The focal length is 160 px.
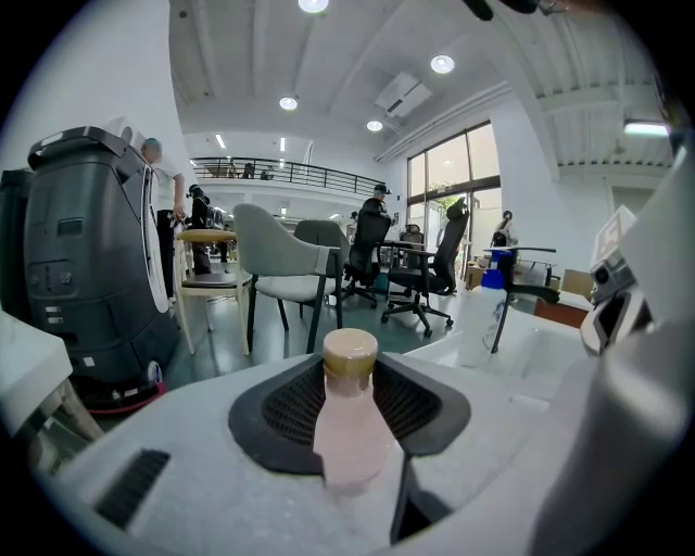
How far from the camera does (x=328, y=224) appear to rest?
1122mm

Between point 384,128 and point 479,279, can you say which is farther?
point 384,128

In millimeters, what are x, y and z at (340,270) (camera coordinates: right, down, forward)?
(-35, -23, 795)

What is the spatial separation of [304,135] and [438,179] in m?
4.985

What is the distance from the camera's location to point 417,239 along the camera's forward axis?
8.933 ft

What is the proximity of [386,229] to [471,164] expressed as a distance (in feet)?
14.444

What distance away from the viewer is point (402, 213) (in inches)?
234.19

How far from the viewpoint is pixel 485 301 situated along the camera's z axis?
0.582 feet

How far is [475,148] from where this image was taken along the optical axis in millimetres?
3221

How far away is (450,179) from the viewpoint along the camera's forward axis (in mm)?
4194

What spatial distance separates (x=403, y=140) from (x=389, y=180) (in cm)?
178.9

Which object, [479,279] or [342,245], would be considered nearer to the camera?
[342,245]

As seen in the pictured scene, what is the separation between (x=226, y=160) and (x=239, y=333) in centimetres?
640.8

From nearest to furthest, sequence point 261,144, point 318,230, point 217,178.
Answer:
point 318,230, point 217,178, point 261,144

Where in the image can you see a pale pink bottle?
[351,418]

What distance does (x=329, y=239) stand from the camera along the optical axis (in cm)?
114.7

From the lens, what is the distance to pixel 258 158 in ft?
15.656

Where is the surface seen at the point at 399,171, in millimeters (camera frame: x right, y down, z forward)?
(2060, -4207, 5773)
